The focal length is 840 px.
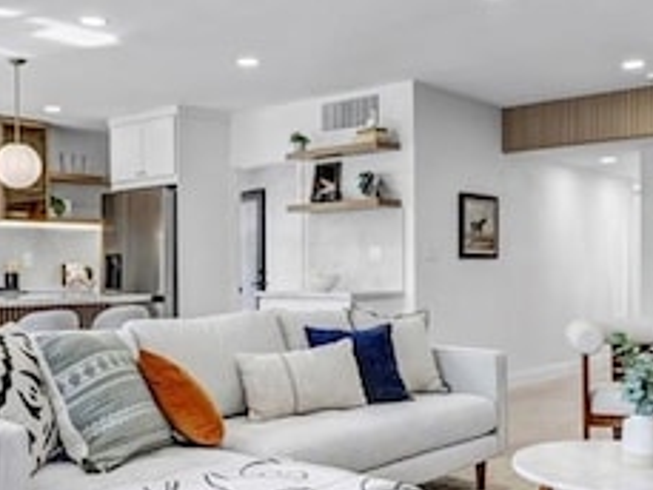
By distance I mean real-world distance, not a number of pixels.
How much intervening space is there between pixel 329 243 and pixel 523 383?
2.30 meters

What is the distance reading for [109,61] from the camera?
5.96 m

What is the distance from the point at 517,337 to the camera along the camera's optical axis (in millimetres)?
7952

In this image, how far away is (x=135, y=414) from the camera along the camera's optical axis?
2.79 m

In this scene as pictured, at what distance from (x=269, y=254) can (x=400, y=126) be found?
191 cm

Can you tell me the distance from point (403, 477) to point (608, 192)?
23.4 ft

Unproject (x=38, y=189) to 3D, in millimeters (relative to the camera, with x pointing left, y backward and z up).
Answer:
(2812, -8163, 529)

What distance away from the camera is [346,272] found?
7251 millimetres

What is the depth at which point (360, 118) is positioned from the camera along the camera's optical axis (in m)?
7.01

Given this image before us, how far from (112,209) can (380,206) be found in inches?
113

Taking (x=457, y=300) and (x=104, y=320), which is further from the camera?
(x=457, y=300)

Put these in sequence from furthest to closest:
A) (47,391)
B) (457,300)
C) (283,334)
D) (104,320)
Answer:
(457,300)
(104,320)
(283,334)
(47,391)

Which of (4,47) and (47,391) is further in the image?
(4,47)

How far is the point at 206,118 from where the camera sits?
786cm

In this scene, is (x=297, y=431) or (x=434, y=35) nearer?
(x=297, y=431)

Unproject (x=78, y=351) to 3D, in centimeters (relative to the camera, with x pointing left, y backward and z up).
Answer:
(85, -286, -37)

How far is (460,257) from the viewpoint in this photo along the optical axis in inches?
282

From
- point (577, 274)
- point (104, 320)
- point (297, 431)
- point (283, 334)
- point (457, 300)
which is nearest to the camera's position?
point (297, 431)

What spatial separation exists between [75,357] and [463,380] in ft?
7.02

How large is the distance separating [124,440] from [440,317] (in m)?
4.52

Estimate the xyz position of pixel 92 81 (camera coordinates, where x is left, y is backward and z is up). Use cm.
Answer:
(184, -660, 127)

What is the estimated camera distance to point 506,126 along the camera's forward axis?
7710 millimetres

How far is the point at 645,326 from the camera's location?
16.0 feet
